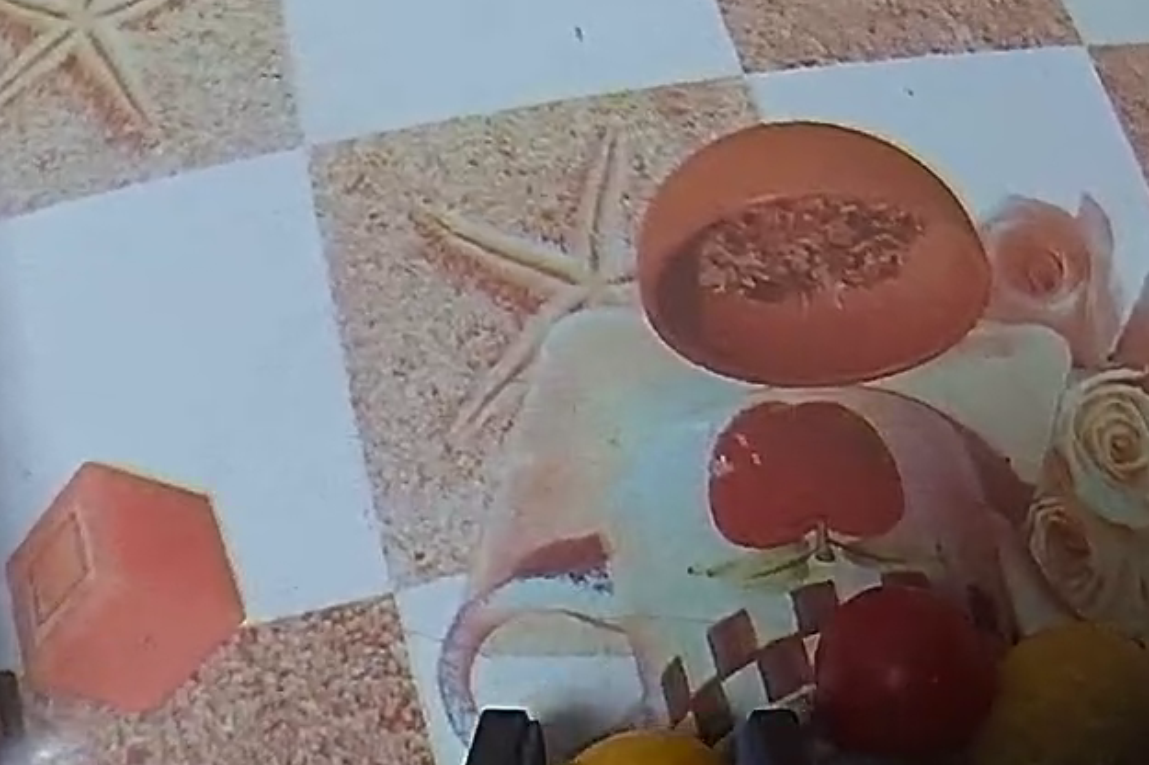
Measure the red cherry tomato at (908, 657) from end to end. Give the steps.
Physical size ≈ 2.1 cm
Edge pixels: (891, 757), (922, 582)
Size in pixels = √((922 - 891)² + (757 - 582)²) = 178 px
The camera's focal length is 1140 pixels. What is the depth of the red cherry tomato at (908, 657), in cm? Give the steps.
Distance from the camera = focal length · physical size / size in pixels = 1140 · 2.1 / 178 = 13.4 cm
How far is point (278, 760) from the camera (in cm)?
12.7
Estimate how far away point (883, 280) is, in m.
0.158
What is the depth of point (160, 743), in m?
0.125
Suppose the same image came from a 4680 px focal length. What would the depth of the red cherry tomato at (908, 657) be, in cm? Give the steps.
Distance from the camera = focal length · physical size / size in pixels = 4680 · 2.1 / 178 = 55.2 cm
